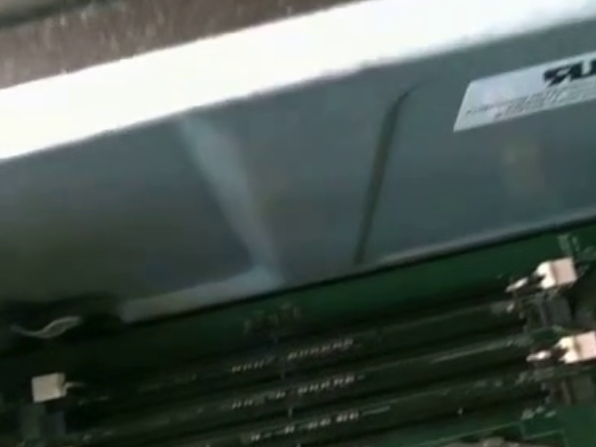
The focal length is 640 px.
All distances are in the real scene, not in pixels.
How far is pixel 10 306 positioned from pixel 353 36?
5.40 inches

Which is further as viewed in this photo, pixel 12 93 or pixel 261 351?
pixel 261 351

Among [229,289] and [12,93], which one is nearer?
[12,93]

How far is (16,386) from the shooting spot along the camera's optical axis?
0.187 meters

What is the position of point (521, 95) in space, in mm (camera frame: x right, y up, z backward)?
(31, 18, -90)

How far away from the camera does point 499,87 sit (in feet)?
0.280

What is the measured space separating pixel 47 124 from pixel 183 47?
0.011 metres

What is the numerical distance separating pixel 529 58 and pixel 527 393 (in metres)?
0.126

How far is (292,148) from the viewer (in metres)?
0.091

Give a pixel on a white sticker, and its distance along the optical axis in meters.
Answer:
[580,80], 0.090 meters

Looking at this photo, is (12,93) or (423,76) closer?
(12,93)

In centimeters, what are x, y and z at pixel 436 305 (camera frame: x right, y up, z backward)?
(4.0, -2.4, -18.6)

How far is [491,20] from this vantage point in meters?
0.046

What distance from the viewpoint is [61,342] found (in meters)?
0.190

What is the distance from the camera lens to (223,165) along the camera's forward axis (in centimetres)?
9.7

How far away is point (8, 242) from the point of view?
4.49 inches

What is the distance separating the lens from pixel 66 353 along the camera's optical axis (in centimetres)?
18.9

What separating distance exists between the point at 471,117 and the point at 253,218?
0.156ft
